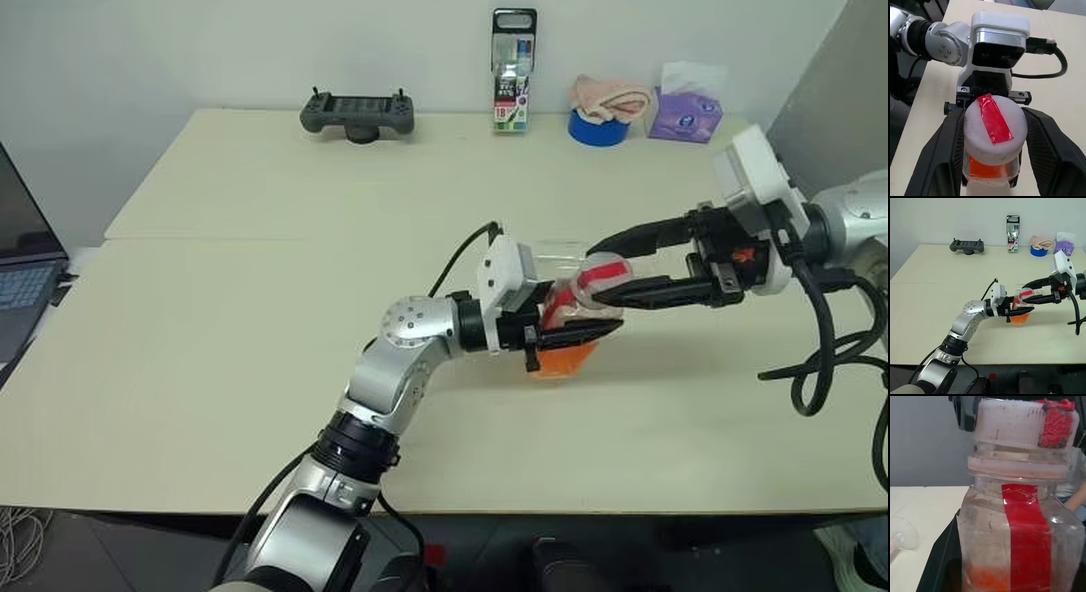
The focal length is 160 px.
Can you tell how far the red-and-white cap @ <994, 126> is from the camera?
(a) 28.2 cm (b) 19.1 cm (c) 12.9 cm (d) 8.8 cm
d
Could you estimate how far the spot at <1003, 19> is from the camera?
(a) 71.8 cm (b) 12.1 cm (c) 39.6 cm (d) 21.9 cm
b
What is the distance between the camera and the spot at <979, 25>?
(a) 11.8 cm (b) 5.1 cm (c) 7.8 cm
a
